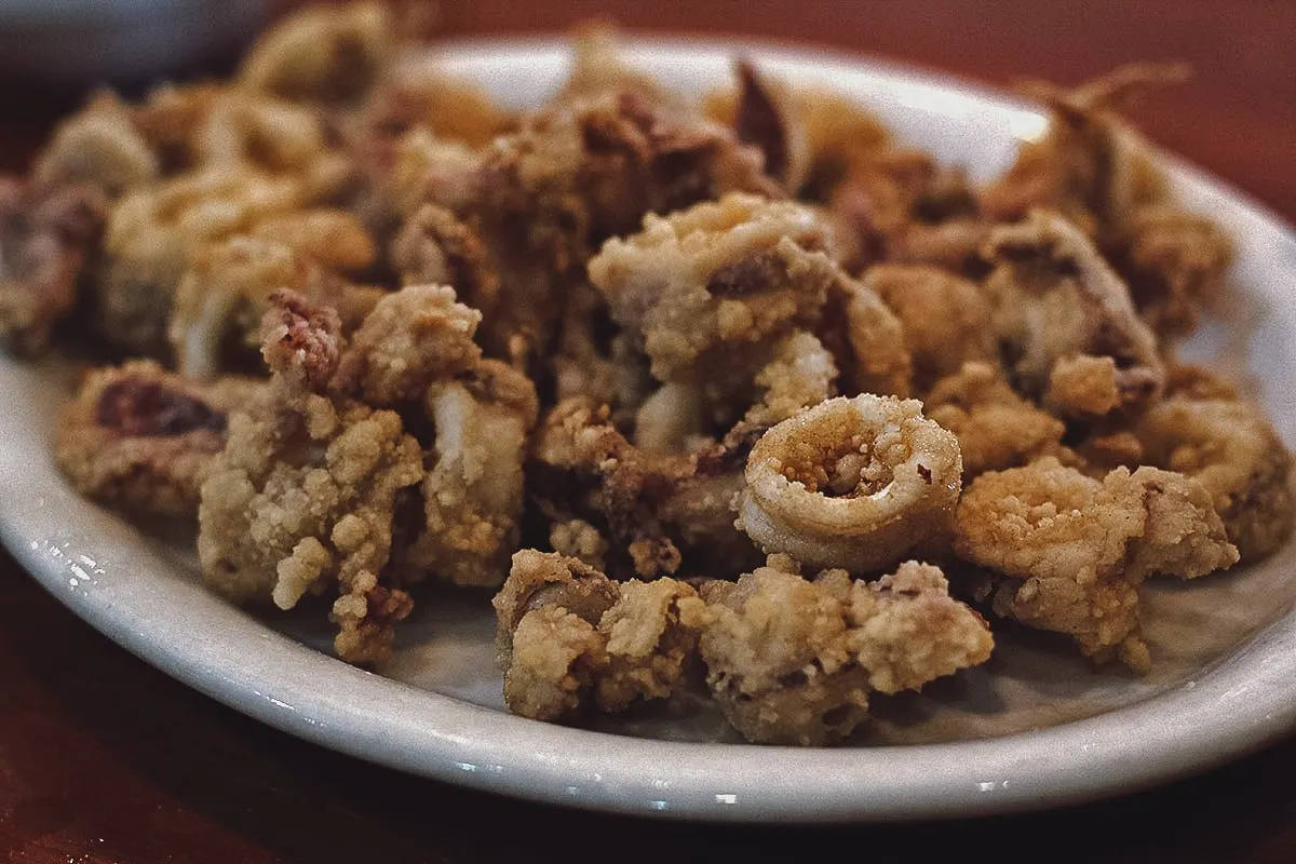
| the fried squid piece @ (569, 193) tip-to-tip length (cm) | 6.8 |
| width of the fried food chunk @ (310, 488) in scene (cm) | 4.0 |
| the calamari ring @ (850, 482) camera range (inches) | 11.6 |
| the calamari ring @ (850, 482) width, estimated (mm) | 38 |
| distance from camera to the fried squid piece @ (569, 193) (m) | 0.354 |
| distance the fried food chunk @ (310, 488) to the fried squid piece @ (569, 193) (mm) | 85 |
